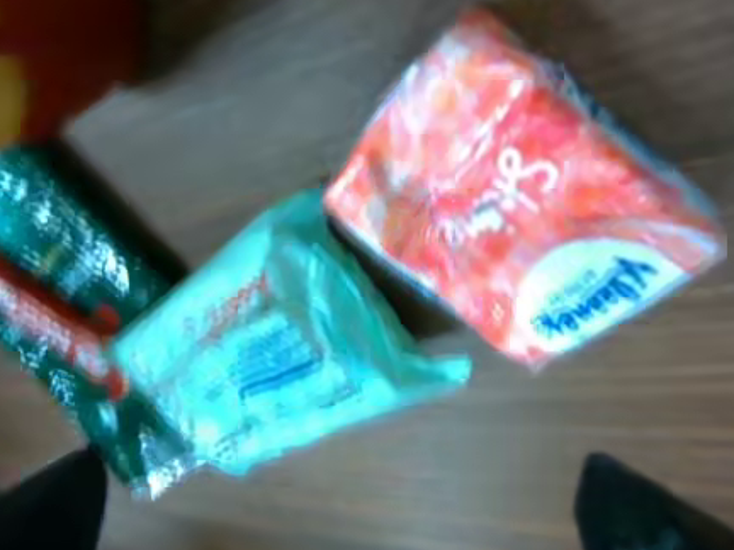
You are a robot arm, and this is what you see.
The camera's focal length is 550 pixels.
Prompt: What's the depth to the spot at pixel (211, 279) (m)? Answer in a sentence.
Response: The range from the camera to the spot at pixel (211, 279) is 0.172 meters.

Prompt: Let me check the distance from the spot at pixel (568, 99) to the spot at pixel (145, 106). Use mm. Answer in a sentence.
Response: Measured point to point, the spot at pixel (568, 99) and the spot at pixel (145, 106) are 128 millimeters apart.

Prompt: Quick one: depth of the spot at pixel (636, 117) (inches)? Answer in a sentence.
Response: In camera coordinates, the spot at pixel (636, 117) has a depth of 5.0 inches.

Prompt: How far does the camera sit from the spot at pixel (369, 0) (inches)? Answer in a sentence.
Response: The spot at pixel (369, 0) is at a depth of 5.2 inches.

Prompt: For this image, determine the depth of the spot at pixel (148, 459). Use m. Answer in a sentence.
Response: The distance from the camera to the spot at pixel (148, 459) is 0.276 meters.

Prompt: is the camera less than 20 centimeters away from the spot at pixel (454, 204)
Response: yes

